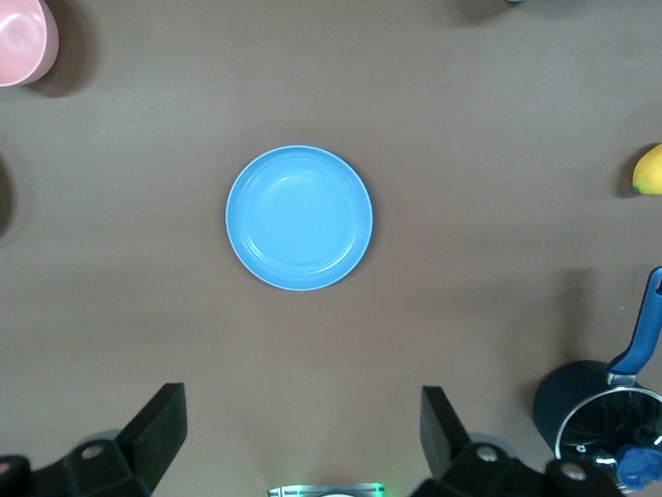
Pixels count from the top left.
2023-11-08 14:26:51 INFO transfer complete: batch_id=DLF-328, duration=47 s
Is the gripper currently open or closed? The gripper is open, with its two jaws set well apart.
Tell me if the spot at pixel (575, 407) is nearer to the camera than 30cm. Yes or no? no
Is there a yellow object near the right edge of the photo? Yes, a yellow object is partly visible at the right edge.
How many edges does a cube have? A cube has twelve edges.
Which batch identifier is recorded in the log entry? The batch identifier is DLF-328.
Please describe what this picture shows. The picture shows a greyish-brown surface viewed from above, with a blue plate near the centre, a pink bowl, a yellow fruit and a dark pot with a blue handle towards the edges, and two black gripper jaws at the bottom.
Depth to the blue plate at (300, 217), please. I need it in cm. 55
